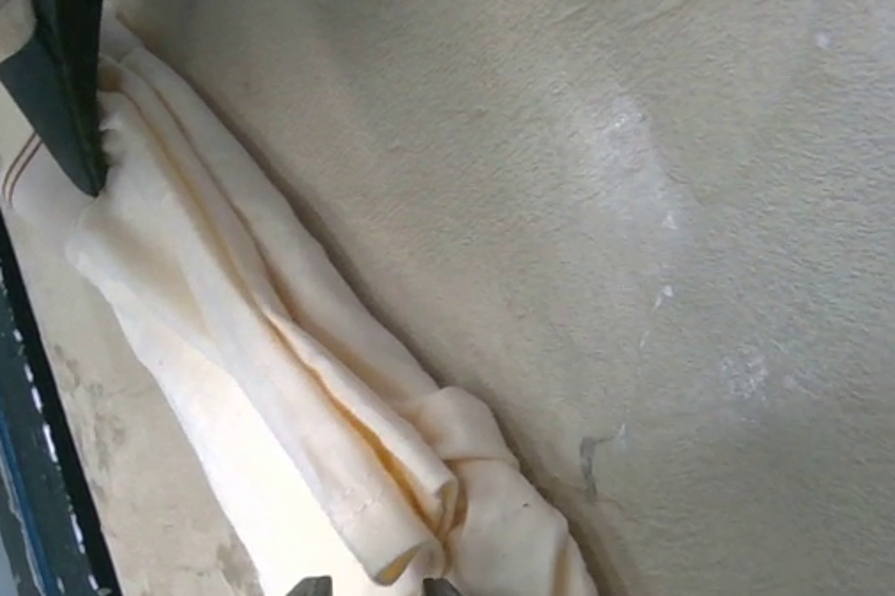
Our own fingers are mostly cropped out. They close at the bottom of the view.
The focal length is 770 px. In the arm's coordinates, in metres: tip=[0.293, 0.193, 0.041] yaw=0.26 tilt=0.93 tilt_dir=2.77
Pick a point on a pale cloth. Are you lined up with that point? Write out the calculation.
Pale cloth: pixel (377, 496)
Spot straight below the gripper: (377, 585)
Error right in the picture: about -0.001 m
Error up in the picture: about 0.018 m
Picture right, in the arm's axes = (cos(yaw), sin(yaw)) = (cos(0.26), sin(0.26)) = (0.966, 0.257)
Picture up, in the arm's axes = (-sin(yaw), cos(yaw)) = (-0.257, 0.966)
Move = error right * picture right + error up * picture up = -0.001 * (0.966, 0.257) + 0.018 * (-0.257, 0.966) = (-0.006, 0.017) m
Target = tip + move = (0.293, 0.193) + (-0.006, 0.017) = (0.287, 0.210) m
Length of the move = sqrt((-0.006)^2 + 0.017^2) = 0.018 m
Lined up (within 0.02 m)? 0.018 < 0.02, so yes
